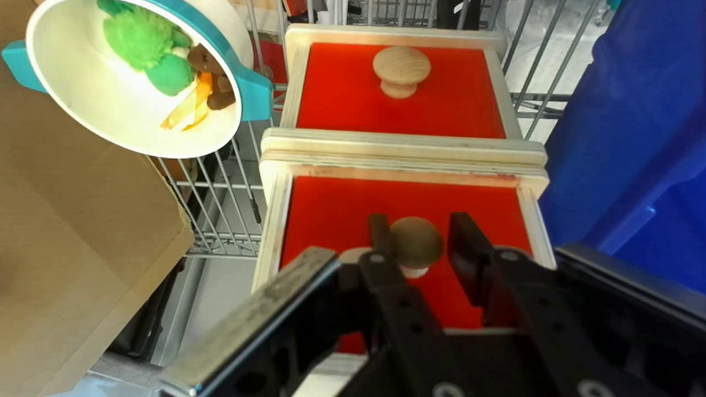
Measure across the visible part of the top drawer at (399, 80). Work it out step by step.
True span ~ 13.1 cm
Opposite edges: (290, 75), (506, 86)
Span in the image = sqrt((506 - 290)**2 + (86 - 75)**2) = 216 px
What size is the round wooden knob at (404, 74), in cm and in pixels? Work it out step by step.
True span ~ 3.0 cm
Opposite edges: (394, 46), (412, 94)
Span in the image = sqrt((412 - 394)**2 + (94 - 46)**2) = 51 px
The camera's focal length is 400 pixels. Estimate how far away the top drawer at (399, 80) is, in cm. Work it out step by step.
Depth = focal length * true span / span in the image = 400 * 13.1 / 216 = 24.3 cm
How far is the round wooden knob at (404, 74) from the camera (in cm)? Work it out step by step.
Depth = focal length * true span / span in the image = 400 * 3.0 / 51 = 23.5 cm
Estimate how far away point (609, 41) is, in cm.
25.5
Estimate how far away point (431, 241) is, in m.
0.16
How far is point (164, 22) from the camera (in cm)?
25.2
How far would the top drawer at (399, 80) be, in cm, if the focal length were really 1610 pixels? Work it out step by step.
Depth = focal length * true span / span in the image = 1610 * 13.1 / 216 = 97.6 cm
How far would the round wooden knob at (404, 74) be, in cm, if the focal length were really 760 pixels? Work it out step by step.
Depth = focal length * true span / span in the image = 760 * 3.0 / 51 = 44.7 cm
